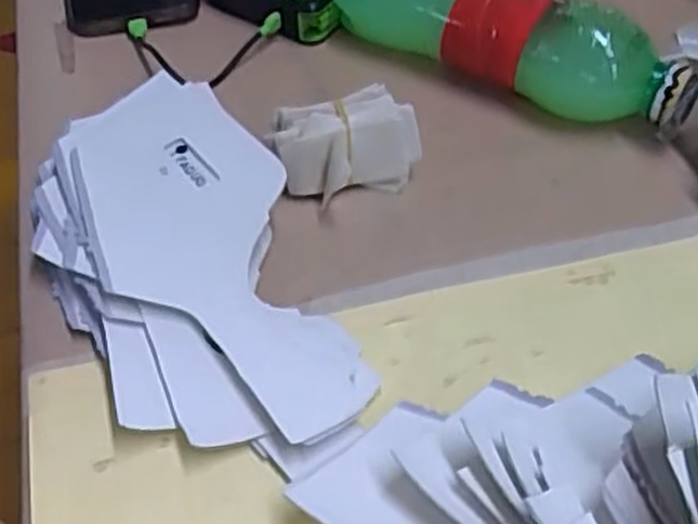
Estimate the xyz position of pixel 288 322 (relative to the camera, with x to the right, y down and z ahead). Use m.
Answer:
(-0.026, 0.026, 0.370)

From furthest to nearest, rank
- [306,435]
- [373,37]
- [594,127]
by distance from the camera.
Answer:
[373,37], [594,127], [306,435]

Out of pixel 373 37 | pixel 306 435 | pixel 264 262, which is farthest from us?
pixel 373 37

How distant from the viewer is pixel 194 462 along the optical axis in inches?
13.10

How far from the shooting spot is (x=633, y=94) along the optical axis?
0.445m

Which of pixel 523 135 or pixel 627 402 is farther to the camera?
pixel 523 135

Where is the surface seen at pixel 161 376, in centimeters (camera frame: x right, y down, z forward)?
(-7.6, 4.7, 34.7)

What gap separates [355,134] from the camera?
1.356ft

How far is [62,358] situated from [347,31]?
26.6 centimetres

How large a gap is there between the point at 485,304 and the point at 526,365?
36mm

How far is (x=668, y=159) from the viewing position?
1.447ft

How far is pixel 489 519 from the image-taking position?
0.969 feet

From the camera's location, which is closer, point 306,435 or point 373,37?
point 306,435

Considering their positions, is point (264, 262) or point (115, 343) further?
point (264, 262)

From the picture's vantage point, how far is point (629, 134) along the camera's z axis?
44.9cm

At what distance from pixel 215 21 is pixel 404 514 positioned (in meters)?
0.347

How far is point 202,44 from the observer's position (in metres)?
0.533

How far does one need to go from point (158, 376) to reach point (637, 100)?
280 mm

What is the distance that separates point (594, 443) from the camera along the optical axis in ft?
1.037

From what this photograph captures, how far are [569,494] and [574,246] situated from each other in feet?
0.494

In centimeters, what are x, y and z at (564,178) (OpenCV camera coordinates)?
(11.1, -4.3, 44.0)

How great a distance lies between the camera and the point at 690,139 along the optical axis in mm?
445

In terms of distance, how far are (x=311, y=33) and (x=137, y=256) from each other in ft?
0.664
